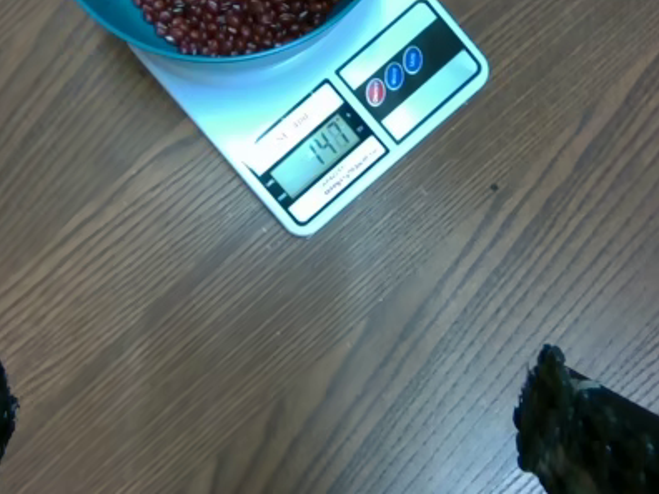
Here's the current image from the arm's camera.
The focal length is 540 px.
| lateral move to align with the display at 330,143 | 0.03 m right |
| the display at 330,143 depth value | 0.31 m |
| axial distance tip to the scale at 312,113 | 0.23 m |
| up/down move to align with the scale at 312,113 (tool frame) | 0.02 m down |
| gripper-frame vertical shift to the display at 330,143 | 0.04 m down |
